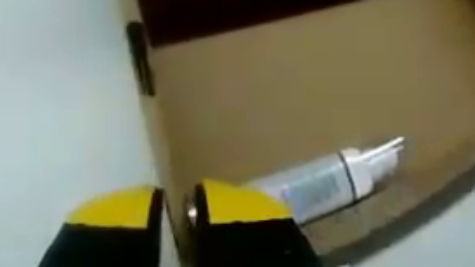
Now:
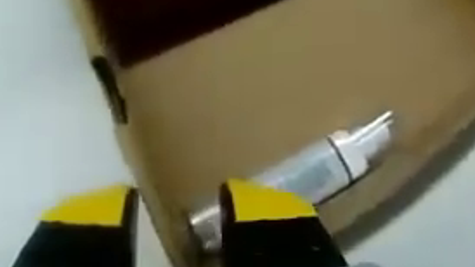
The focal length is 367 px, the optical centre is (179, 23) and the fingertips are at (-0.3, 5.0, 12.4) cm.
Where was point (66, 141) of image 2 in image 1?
[88, 112]
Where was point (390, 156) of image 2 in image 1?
[394, 183]
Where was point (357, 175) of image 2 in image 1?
[362, 196]
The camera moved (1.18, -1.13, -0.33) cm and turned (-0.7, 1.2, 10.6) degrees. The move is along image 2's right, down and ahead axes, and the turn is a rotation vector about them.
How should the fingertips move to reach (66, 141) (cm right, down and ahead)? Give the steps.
In image 1: (88, 112)
Lens distortion: too large to triangulate
Depth by eye: about 20.4 cm
Right of the camera: about -6.8 cm
Down from the camera: about 7.0 cm
From the fingertips = (right, down, depth) - fingertips = (-6.8, 7.0, 20.4) - (-0.3, 5.0, 12.4) = (-6.5, 2.0, 8.0) cm
Would the fingertips close on that exact spot? no
